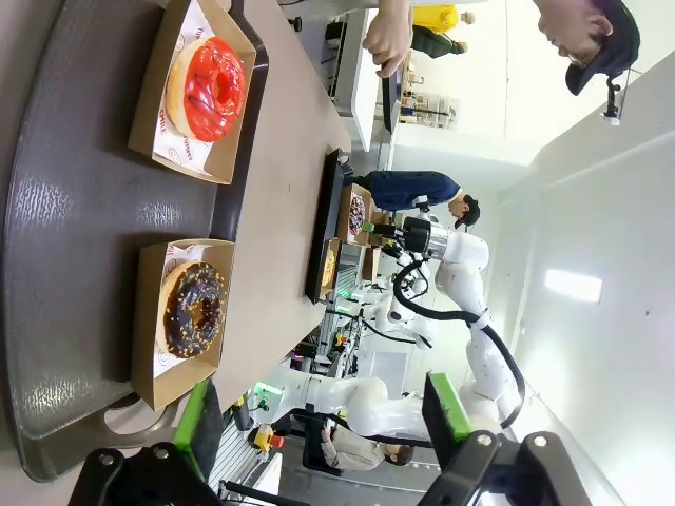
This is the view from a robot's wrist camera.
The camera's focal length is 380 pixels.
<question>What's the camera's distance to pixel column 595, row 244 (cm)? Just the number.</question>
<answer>256.8</answer>
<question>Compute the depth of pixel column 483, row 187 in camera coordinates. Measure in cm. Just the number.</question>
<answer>462.4</answer>
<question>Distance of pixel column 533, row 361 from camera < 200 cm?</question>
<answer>no</answer>
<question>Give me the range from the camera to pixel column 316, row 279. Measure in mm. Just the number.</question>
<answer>894</answer>
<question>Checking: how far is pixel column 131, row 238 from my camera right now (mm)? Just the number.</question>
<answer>272</answer>
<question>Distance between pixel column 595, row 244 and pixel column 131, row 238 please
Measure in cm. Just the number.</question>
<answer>320.2</answer>
